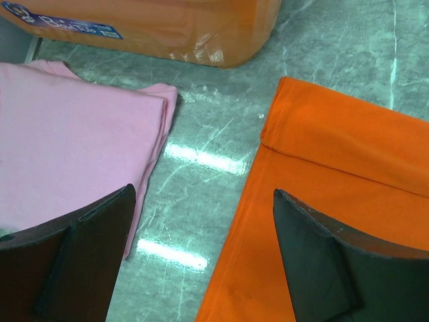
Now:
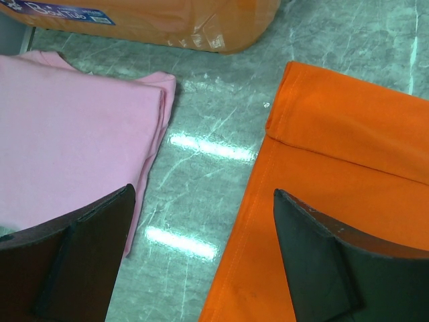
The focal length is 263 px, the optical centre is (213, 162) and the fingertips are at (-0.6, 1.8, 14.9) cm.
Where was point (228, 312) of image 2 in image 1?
[223, 313]
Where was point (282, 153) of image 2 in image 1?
[275, 161]
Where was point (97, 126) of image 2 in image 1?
[100, 132]
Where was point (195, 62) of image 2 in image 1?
[195, 75]
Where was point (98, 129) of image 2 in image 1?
[101, 135]
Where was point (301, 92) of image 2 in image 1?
[294, 105]
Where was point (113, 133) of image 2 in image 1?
[116, 140]
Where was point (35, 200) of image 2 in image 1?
[37, 203]
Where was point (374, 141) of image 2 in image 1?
[359, 150]
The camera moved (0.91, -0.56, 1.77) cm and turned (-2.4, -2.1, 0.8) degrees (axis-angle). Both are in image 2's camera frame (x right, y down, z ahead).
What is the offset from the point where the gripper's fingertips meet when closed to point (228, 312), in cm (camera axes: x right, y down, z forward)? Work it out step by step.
In image 1: (223, 313)
Lens distortion: small
With the camera's turn undone = (223, 313) rotated by (2.4, 2.1, -0.8) degrees = (234, 299)
Disparity in y = 299 − 312 = -13 px
Pixels from centre = 299 − 162 = 137 px
Depth = (focal length × move down − pixels from centre × move ahead) / disparity = (263 × (-0.56) − 137 × 1.77) / (-13) = (-147.28 − 242.49) / (-13) = -389.77 / (-13) = 30.0 cm
Right of the camera = (x − centre x) × depth / focal length = (228 − 213) × 30.0 / 263 = 1.7 cm
Down from the camera = (y − centre y) × depth / focal length = (312 − 162) × 30.0 / 263 = 17.1 cm
Offset = (right, down, depth) − fingertips = (1.7, 17.1, 30.0) − (-0.6, 1.8, 14.9) = (2.3, 15.3, 15.1) cm
Between the fingers? no
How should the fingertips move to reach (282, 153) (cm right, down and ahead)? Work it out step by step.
In image 1: (275, 161)
Lens distortion: small
With the camera's turn undone = (275, 161) rotated by (2.4, 2.1, -0.8) degrees = (285, 149)
Disparity in y = 149 − 153 = -4 px, too small to triangulate
Depth ≈ 29.1 cm
Right of the camera = (x − centre x) × depth / focal length = (282 − 213) × 29.1 / 263 = 7.6 cm
Down from the camera = (y − centre y) × depth / focal length = (153 − 162) × 29.1 / 263 = -1.0 cm
Offset = (right, down, depth) − fingertips = (7.6, -1.0, 29.1) − (-0.6, 1.8, 14.9) = (8.2, -2.8, 14.2) cm
Between the fingers? no
